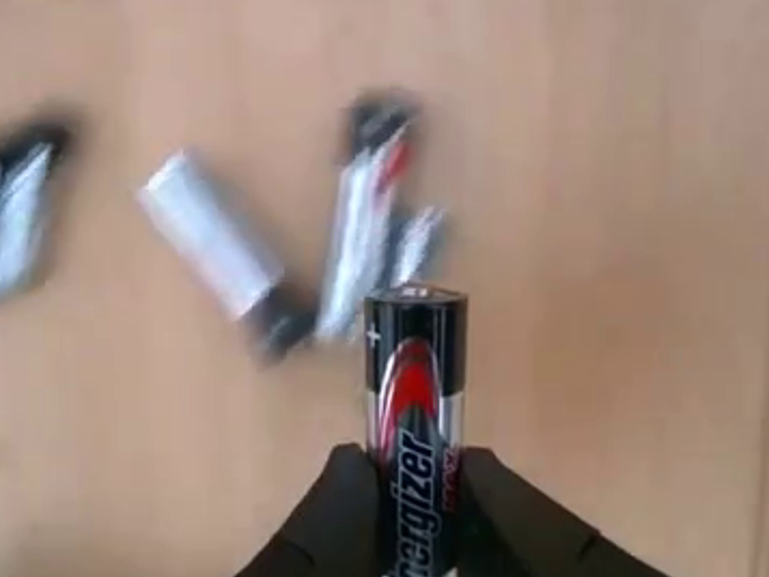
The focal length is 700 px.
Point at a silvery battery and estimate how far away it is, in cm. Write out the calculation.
Position in the image: (199, 224)
Edge pixels: (159, 171), (296, 342)
Apparent size = sqrt((296 - 159)^2 + (342 - 171)^2) = 219 px
Physical size: about 5.2 cm
Distance = focal length * physical size / apparent size = 700 * 5.2 / 219 = 16.6 cm
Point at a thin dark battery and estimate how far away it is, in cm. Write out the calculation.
Position in the image: (414, 313)
Edge pixels: (371, 457), (457, 457)
Apparent size = 457 - 371 = 86 px
Physical size: about 1.1 cm
Distance = focal length * physical size / apparent size = 700 * 1.1 / 86 = 9.0 cm
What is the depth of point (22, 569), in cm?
19.3
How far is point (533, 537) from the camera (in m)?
0.07
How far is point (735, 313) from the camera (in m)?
0.14
